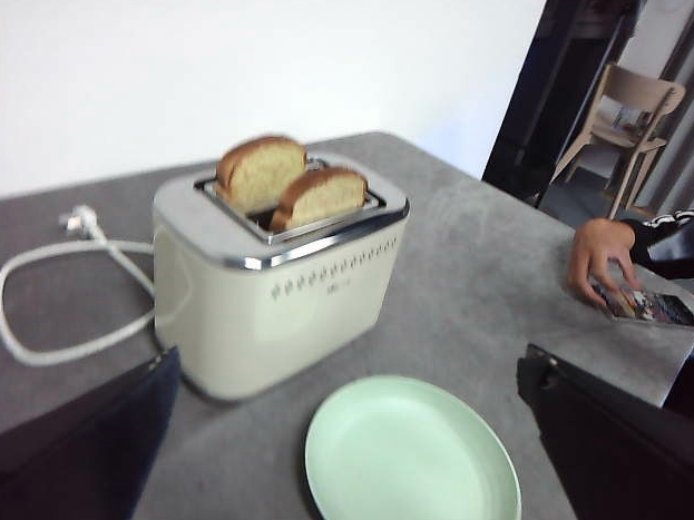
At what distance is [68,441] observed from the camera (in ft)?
0.285

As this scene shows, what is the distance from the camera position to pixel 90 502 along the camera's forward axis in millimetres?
94

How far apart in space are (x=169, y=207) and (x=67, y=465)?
0.388 meters

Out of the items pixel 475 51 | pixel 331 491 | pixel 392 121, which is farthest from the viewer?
pixel 475 51

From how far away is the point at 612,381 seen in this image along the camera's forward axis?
0.650 meters

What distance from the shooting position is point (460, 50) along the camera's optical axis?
1.344 meters

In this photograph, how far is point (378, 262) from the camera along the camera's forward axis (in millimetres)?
531

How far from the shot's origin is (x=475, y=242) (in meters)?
0.882

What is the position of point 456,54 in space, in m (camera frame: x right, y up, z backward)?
(0.288, 0.544, -1.338)

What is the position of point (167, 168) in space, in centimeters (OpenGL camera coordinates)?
(-31.0, 15.8, -88.3)

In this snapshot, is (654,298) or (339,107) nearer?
(654,298)

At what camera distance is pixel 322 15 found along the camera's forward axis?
0.952m

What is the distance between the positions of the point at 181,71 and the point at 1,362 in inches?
20.34

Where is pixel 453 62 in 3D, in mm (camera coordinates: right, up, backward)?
(285, 527, -1353)

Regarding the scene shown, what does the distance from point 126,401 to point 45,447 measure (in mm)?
21

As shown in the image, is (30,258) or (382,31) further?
(382,31)

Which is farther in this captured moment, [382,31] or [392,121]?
[392,121]

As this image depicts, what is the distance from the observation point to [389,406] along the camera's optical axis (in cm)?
52.8

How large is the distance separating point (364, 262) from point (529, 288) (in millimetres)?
393

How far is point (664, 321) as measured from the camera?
30.92 inches

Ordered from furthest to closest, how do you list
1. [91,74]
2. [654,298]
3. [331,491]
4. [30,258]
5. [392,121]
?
1. [392,121]
2. [654,298]
3. [91,74]
4. [30,258]
5. [331,491]

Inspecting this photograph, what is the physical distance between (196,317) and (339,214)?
16.2cm

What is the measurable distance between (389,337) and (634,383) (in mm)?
327
